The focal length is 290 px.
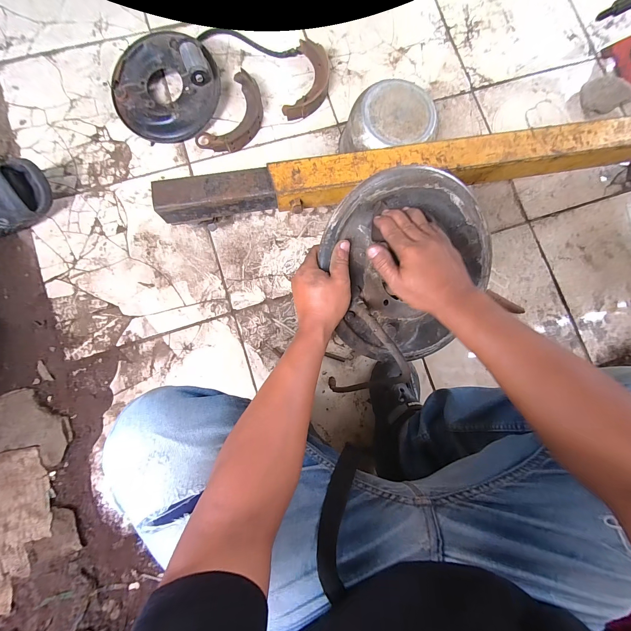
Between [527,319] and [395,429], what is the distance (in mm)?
459

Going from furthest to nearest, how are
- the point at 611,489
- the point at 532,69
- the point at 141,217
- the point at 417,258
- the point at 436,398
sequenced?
the point at 532,69 > the point at 141,217 > the point at 436,398 > the point at 417,258 > the point at 611,489

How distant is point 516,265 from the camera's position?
74.1 centimetres

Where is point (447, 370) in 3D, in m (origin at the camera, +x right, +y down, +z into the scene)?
(0.318, 0.132, 0.687)

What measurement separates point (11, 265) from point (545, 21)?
60.66 inches

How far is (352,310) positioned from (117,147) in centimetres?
75.5

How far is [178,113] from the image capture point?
693mm

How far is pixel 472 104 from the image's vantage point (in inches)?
30.94

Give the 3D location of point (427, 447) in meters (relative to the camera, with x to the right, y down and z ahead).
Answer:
(0.193, 0.227, 0.493)

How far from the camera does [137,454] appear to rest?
268mm

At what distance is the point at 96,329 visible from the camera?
26.43 inches

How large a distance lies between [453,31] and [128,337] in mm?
1184

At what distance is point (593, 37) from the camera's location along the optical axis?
81.5 cm

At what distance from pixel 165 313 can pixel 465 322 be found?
2.097ft

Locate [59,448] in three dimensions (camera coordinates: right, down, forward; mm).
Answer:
(-552, 287, 619)

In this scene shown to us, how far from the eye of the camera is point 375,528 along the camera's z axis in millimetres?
317

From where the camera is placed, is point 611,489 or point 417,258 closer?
point 611,489

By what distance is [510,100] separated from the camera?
2.576ft

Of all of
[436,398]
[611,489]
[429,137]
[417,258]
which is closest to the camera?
[611,489]

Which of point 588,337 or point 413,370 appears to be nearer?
point 413,370

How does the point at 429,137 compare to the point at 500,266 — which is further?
the point at 500,266

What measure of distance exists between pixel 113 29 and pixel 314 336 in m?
1.013

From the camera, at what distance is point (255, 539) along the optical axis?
23.2 cm
